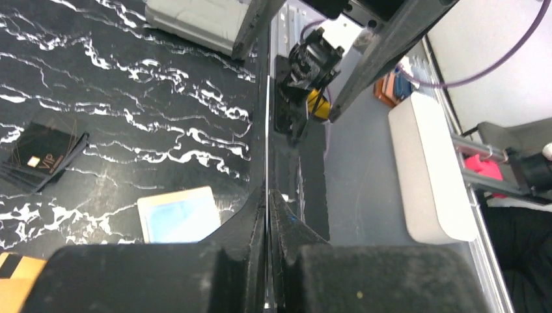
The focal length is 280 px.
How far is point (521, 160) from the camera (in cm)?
82.0
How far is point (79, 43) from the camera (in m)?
0.44
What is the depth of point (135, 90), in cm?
45.0
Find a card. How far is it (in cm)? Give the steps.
Position in the image: (179, 214)
Edges: (141, 224), (218, 210)
Size in pixels = √((218 − 141)² + (224 − 210)²) = 78 px
Physical size ≈ 10.5 cm
Depth = focal length × physical size ÷ size in pixels = 280 × 10.5 ÷ 78 = 37.7 cm
